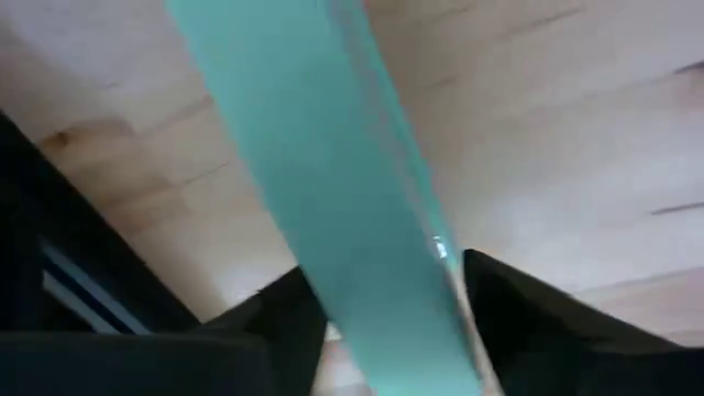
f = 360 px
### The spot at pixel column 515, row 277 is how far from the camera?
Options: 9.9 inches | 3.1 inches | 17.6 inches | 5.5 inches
3.1 inches

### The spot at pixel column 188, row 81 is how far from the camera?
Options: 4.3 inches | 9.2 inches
4.3 inches

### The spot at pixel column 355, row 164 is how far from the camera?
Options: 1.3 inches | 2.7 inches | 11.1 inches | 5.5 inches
2.7 inches

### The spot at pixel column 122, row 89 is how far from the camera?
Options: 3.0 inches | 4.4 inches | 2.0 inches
4.4 inches

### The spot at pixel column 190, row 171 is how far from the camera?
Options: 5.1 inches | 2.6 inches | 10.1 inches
5.1 inches

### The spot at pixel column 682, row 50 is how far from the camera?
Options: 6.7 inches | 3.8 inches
3.8 inches

